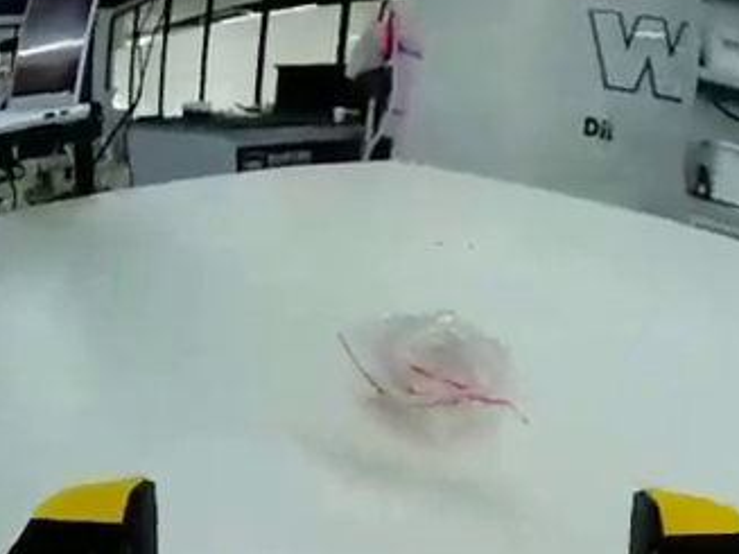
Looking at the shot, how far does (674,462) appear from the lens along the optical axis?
0.191 m

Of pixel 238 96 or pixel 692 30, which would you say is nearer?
pixel 692 30

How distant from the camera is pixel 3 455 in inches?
6.18

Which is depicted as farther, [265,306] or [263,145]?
[263,145]

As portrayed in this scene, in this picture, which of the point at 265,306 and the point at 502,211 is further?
the point at 502,211

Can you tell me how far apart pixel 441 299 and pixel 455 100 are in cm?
255.5

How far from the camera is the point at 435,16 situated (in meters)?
2.548

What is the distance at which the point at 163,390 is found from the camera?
0.227m

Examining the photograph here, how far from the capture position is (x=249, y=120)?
97.44 inches

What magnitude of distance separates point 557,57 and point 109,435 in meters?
2.809

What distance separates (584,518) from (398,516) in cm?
7.6

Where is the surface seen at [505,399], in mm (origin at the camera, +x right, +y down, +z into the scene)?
(73, 66, 246)

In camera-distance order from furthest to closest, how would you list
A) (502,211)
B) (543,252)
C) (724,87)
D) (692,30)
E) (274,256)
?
(724,87) → (692,30) → (502,211) → (543,252) → (274,256)

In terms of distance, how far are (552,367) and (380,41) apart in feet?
8.764

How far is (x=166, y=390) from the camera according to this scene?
227mm

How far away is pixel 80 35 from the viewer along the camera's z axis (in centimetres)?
50.1

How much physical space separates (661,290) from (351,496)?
41.4 centimetres

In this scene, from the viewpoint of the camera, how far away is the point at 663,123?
2.143m

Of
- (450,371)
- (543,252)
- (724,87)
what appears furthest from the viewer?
(724,87)

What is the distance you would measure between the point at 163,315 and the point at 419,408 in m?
0.184

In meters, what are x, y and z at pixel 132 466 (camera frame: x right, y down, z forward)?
(-0.100, 0.080, 0.172)

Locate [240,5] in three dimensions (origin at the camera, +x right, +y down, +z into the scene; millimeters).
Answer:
(-1351, -2799, 4260)

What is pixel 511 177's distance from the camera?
267.6 cm
